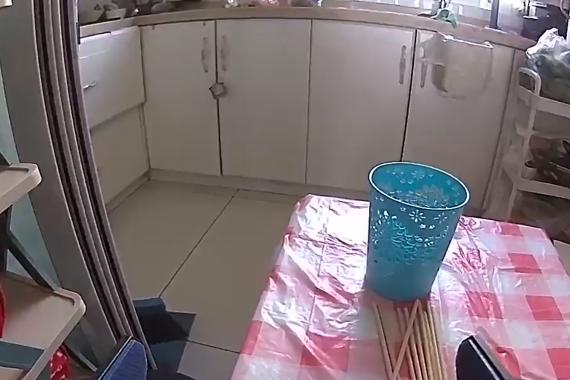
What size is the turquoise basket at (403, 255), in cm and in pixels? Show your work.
Actual size: about 18.8 cm
Edges: (415, 298), (419, 164)
Size in the image = sqrt((419 - 415)^2 + (298 - 164)^2) = 134 px
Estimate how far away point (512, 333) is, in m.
0.454
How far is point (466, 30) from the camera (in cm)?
111.0
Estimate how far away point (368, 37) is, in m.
1.208
